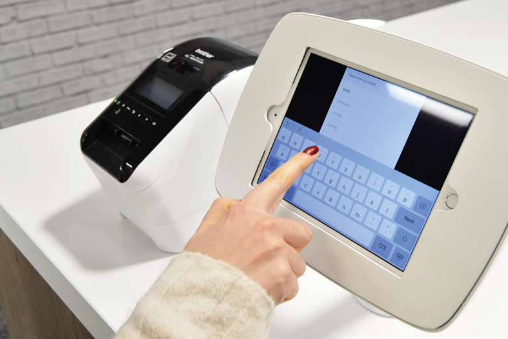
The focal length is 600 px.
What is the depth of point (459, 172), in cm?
46.5
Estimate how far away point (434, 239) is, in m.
0.47
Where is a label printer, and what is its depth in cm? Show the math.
Position in the image: (168, 137)
Opposite edges: (133, 222), (211, 38)
Apparent span = √((211 - 133)² + (222 - 38)²) = 200 px
Actual span ≈ 20.6 cm
Depth = focal length × actual span / apparent span = 600 × 20.6 / 200 = 61.8 cm
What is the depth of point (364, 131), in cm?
51.1
